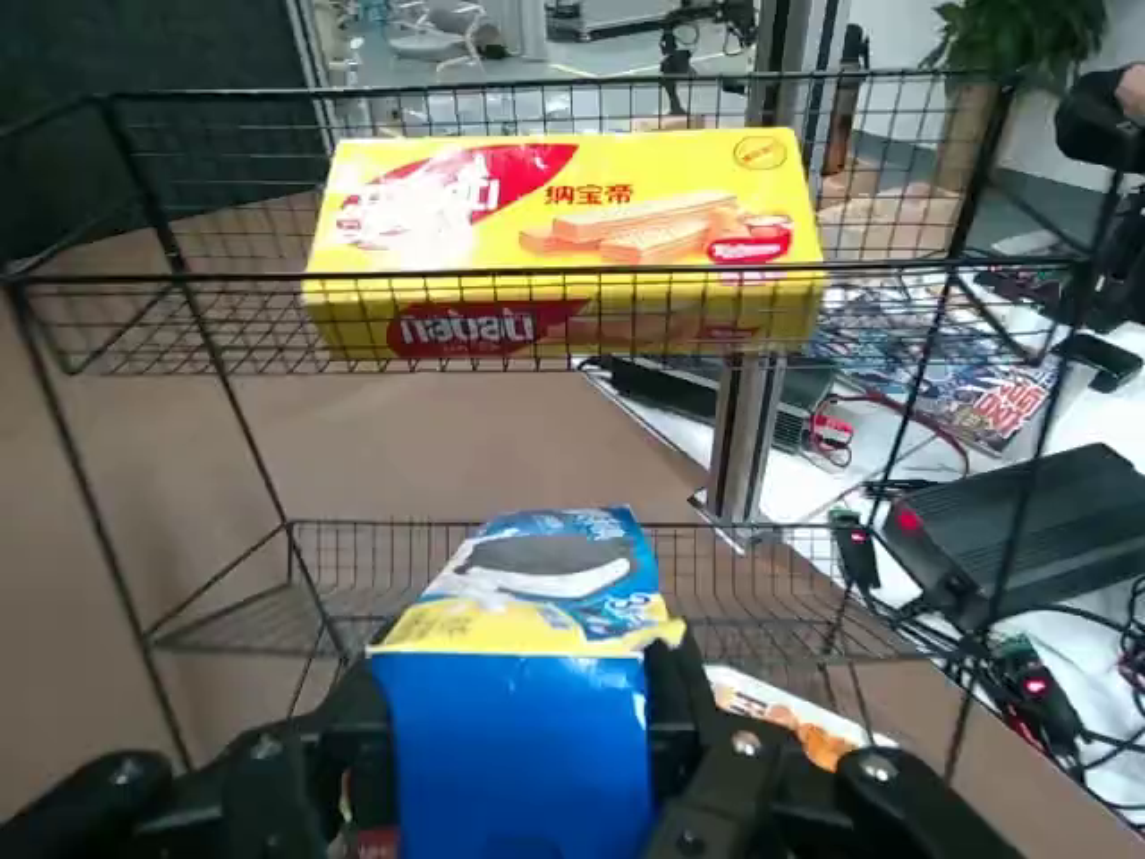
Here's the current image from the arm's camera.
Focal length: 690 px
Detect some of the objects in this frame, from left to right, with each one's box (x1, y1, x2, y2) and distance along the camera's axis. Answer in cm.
- black wire shelf: [148, 521, 936, 676]; 61.6 cm
- yellow wafer box: [302, 129, 823, 360]; 26.6 cm
- black power adapter: [828, 510, 880, 592]; 65.7 cm
- black electronic box: [882, 444, 1145, 630]; 60.0 cm
- black power adapter: [979, 635, 1084, 762]; 52.3 cm

